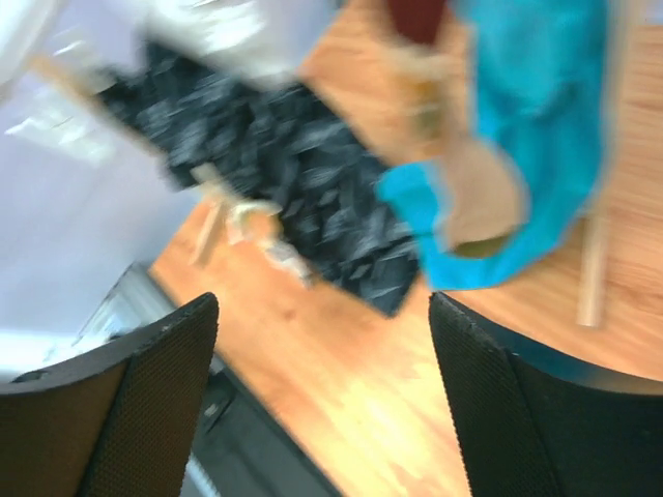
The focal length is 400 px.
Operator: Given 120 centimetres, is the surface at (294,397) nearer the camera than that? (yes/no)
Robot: yes
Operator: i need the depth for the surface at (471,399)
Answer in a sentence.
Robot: Its depth is about 10.3 centimetres.
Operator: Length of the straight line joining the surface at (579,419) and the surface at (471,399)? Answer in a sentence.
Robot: I get 4.5 centimetres.
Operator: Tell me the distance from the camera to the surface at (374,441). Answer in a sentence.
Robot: It's about 46.4 centimetres away.
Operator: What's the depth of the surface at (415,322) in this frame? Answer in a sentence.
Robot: The depth is 49.5 centimetres.
